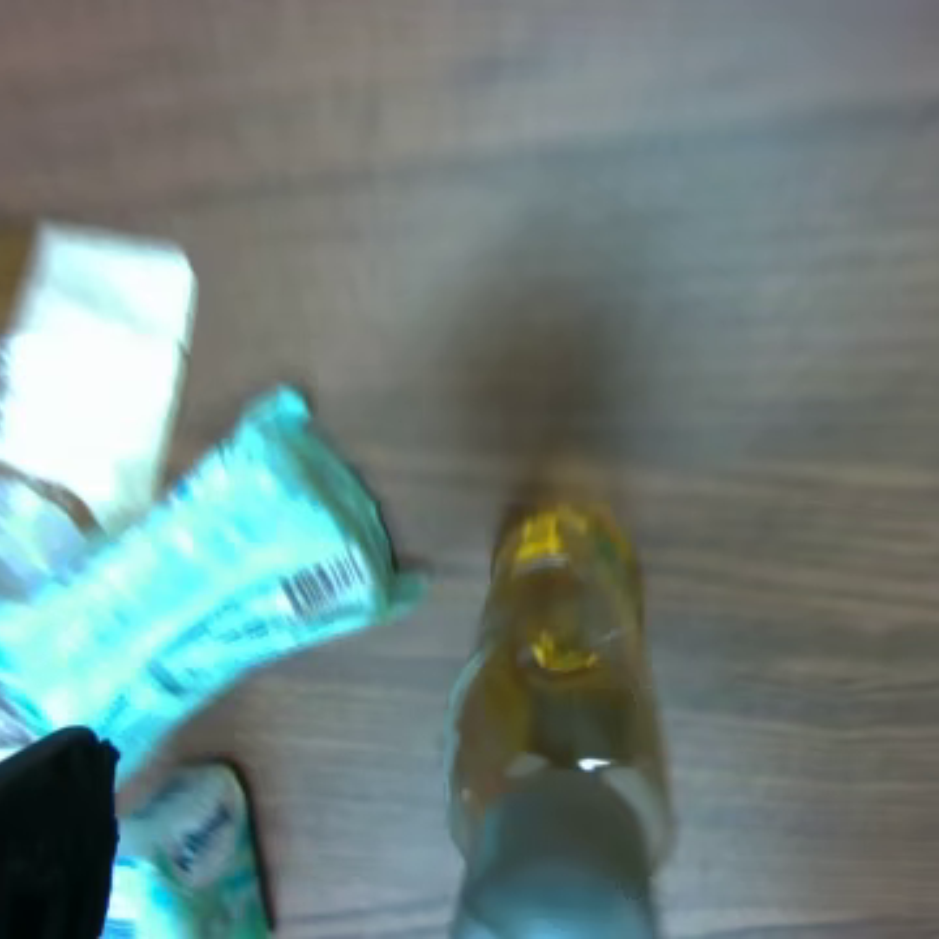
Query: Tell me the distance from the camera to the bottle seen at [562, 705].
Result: roughly 0.158 m
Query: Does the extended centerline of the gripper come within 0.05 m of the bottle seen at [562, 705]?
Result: yep
